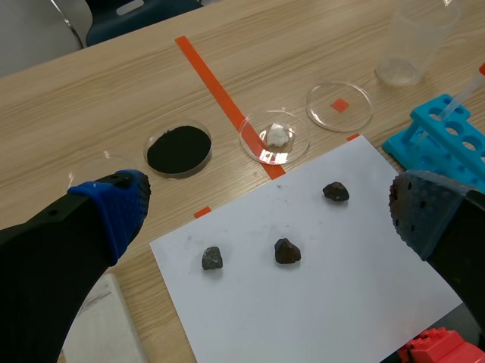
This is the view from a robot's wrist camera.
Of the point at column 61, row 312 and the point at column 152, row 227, the point at column 61, row 312 is higher.
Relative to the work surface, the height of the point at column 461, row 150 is 73 millimetres.
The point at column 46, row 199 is 0 millimetres above the work surface.
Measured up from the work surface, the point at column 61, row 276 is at 238 millimetres.
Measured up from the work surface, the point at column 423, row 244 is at 219 millimetres.
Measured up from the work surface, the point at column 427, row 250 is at 220 millimetres.
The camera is 311 millimetres above the work surface.
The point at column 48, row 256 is 245 millimetres above the work surface.
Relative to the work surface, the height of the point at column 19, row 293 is 248 millimetres.
